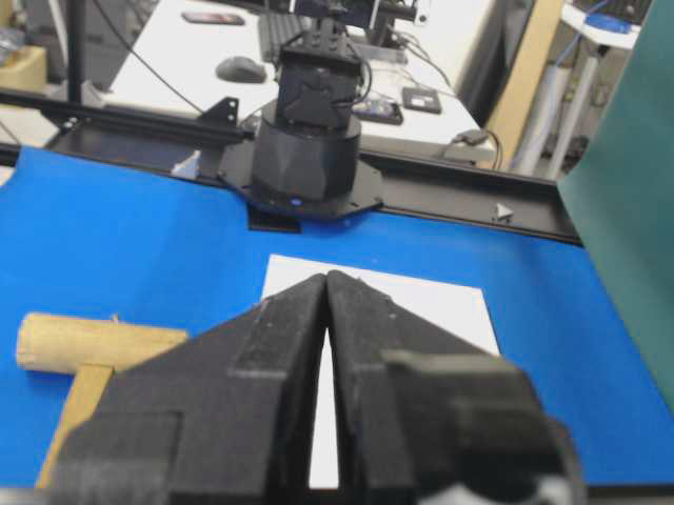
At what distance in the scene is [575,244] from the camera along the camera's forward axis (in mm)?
861

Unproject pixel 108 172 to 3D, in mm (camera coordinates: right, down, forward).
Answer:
(-268, -109, 820)

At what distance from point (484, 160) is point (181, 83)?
0.534 m

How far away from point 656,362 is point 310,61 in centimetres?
44.3

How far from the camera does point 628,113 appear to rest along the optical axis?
0.792m

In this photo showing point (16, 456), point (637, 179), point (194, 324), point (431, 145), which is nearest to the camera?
point (16, 456)

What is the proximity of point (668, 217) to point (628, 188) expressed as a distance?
0.098 metres

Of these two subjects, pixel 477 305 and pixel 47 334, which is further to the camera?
pixel 477 305

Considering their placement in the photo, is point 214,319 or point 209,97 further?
point 209,97

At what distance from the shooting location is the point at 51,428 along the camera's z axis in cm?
47.4

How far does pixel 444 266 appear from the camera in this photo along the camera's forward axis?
0.756 metres

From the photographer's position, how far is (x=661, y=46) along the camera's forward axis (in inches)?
28.86

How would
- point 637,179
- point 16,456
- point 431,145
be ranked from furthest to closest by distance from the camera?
point 431,145 → point 637,179 → point 16,456

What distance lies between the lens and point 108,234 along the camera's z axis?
27.58 inches

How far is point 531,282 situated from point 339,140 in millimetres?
264

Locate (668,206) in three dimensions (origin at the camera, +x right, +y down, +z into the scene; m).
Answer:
(0.331, -0.055, 0.675)

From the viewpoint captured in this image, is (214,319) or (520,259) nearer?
(214,319)

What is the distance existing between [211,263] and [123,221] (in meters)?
0.117

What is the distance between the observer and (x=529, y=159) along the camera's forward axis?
2.338m

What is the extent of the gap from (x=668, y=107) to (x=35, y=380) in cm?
64.8

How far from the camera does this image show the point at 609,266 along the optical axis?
0.767 metres

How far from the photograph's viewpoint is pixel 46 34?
2.880m

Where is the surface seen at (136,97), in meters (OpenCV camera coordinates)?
(-0.310, -0.262, 1.083)
